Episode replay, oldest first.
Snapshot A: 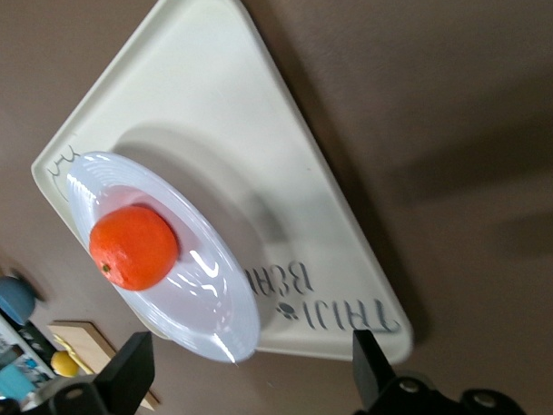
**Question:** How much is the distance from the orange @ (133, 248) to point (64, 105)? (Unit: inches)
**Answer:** 6.3 in

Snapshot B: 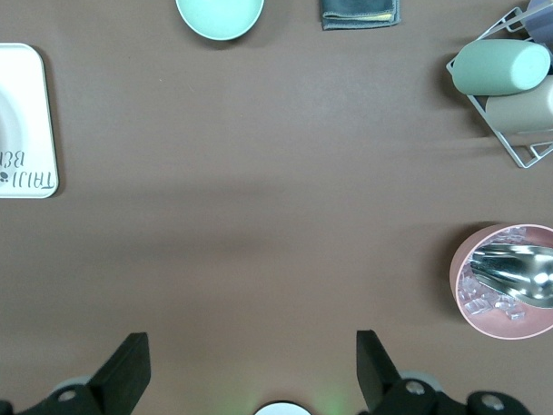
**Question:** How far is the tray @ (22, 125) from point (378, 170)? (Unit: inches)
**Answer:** 25.1 in

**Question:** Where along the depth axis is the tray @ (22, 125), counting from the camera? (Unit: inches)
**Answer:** 24.5 in

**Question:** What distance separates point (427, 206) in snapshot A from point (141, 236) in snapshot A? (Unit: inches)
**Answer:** 8.1 in

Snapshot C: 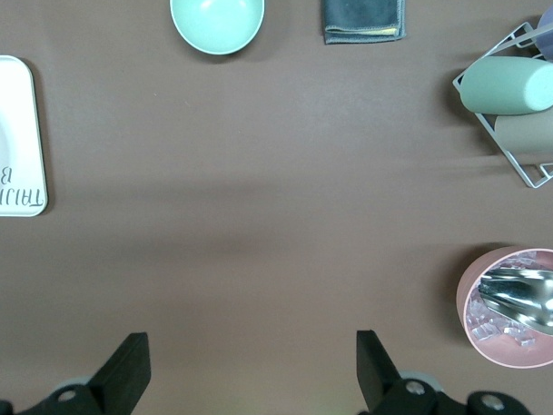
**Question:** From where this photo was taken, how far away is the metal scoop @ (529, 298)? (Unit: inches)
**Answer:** 21.4 in

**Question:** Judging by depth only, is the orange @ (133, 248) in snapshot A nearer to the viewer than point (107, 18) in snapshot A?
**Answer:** no

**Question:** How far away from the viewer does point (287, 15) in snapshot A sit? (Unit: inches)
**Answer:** 6.6 in

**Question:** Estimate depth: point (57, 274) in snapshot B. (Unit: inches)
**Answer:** 26.9 in

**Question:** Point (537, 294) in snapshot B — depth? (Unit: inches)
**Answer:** 22.1 in

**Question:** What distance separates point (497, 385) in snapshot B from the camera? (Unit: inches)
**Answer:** 27.2 in

